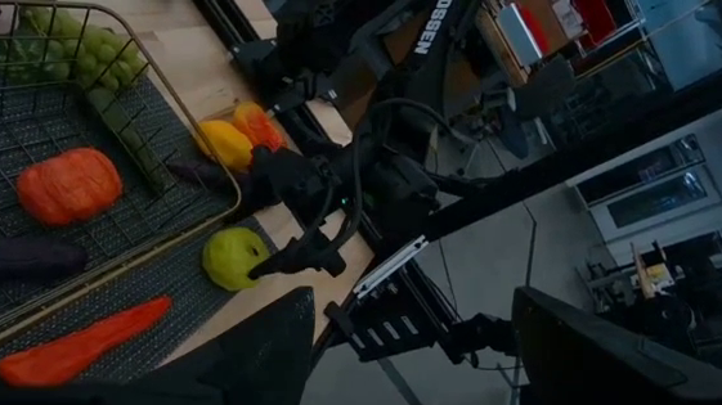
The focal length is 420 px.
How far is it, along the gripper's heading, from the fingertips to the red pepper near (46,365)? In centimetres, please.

17.0

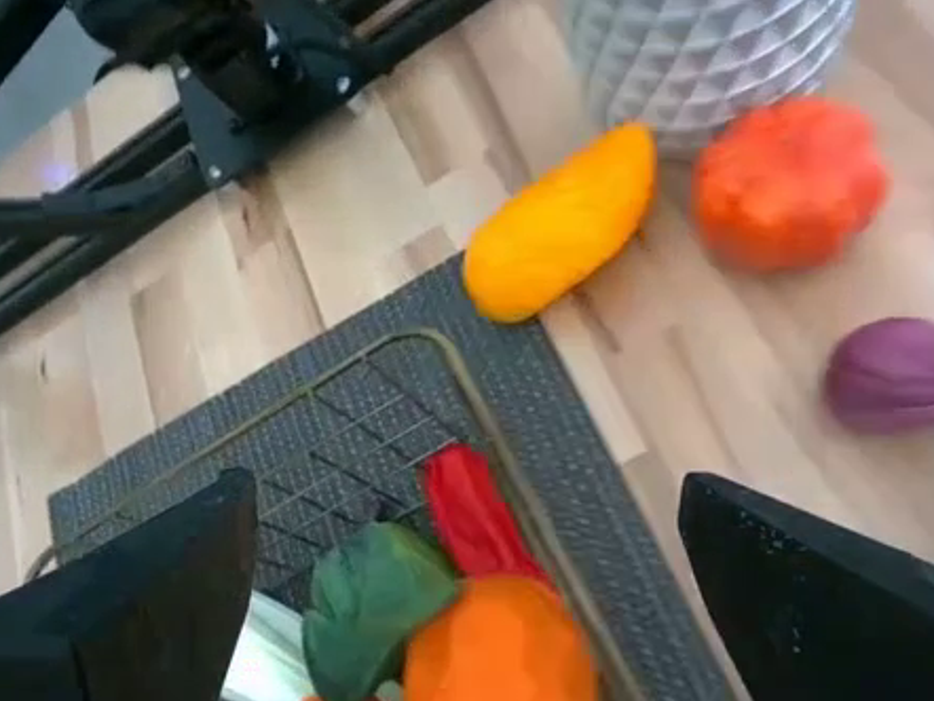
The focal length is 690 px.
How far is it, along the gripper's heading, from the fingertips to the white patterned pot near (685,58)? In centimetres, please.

21.0

